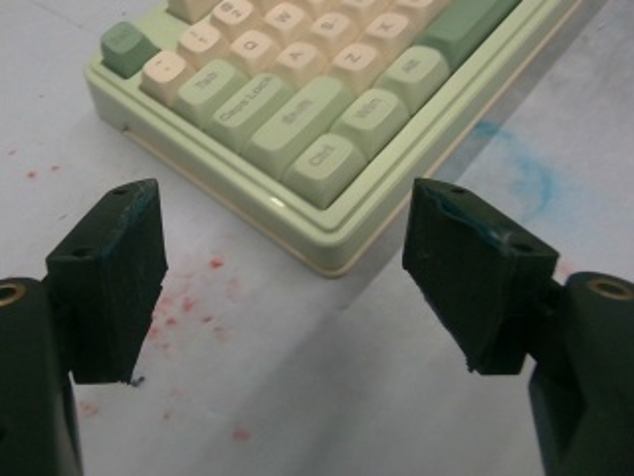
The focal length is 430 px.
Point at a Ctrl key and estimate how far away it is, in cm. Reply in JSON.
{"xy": [329, 165], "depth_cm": 13.1}
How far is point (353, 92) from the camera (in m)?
0.148
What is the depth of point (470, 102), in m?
0.145
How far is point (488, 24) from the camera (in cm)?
15.2
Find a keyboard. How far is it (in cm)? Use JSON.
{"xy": [306, 102], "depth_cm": 14.5}
